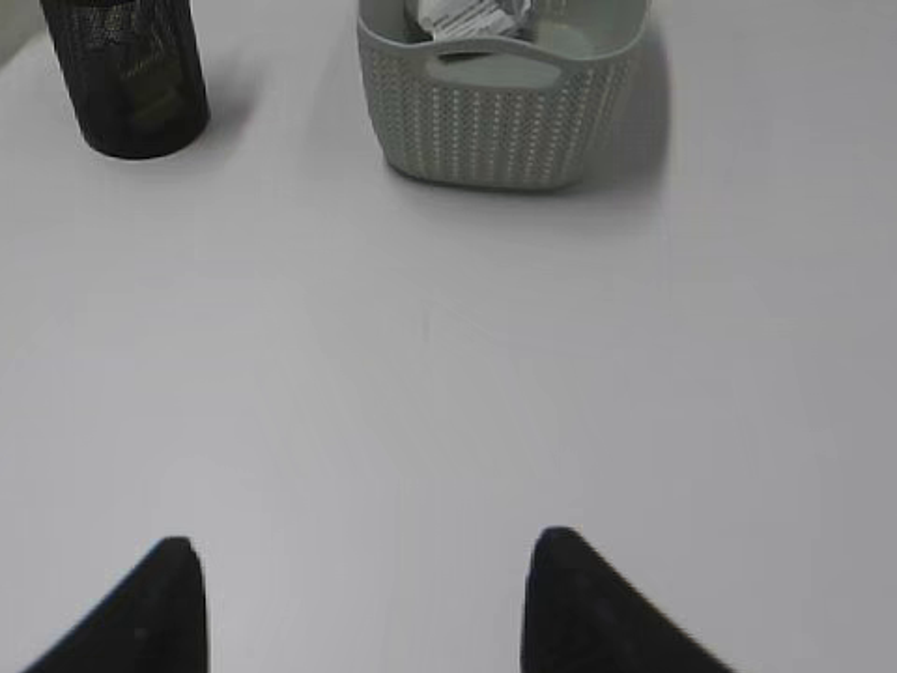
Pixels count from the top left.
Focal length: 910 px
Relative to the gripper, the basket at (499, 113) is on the right.
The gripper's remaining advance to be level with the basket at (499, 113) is 0.384 m.
